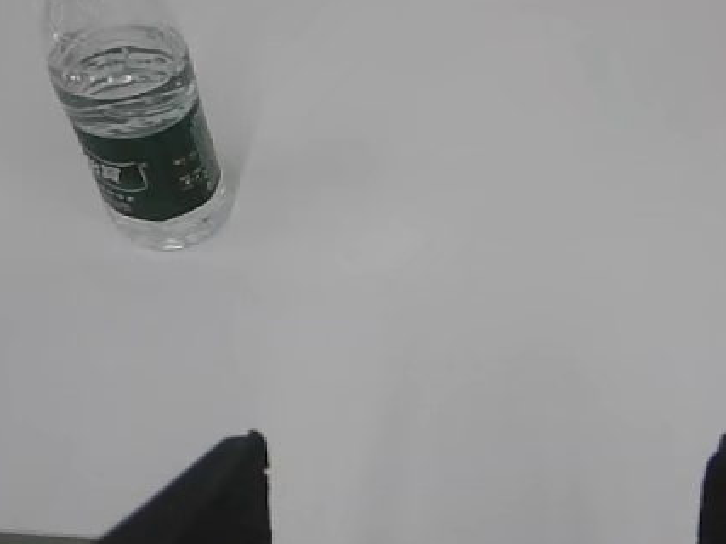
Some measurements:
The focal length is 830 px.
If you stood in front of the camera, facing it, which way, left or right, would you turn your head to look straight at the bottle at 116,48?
Right.
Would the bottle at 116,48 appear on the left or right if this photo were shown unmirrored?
Left.
